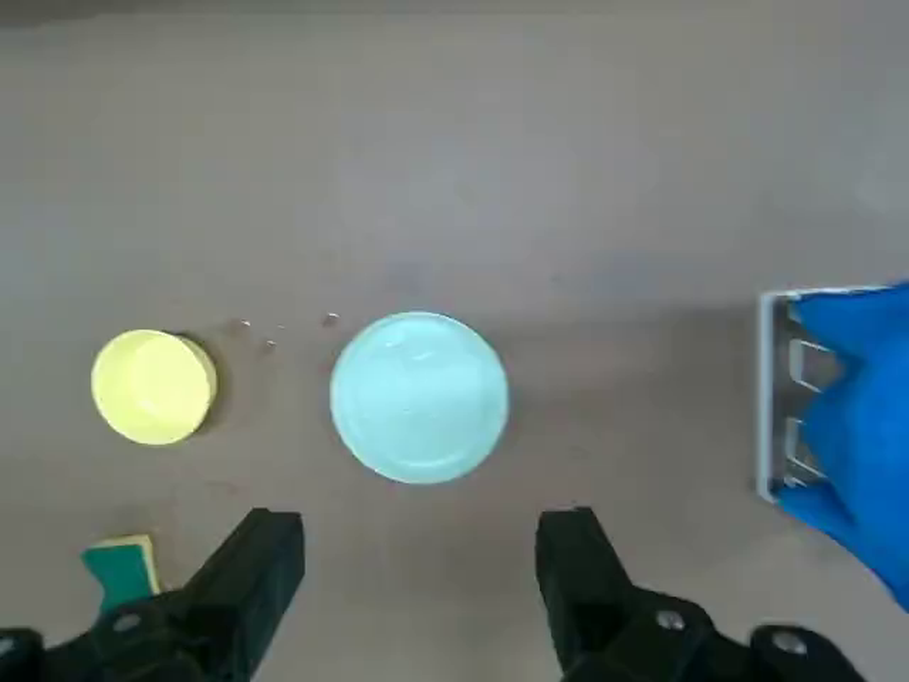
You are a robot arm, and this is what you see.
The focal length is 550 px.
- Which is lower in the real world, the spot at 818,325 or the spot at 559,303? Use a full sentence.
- Of the spot at 818,325 and the spot at 559,303, the spot at 559,303 is lower.
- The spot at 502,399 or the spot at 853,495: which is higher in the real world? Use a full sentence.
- The one that's higher is the spot at 853,495.
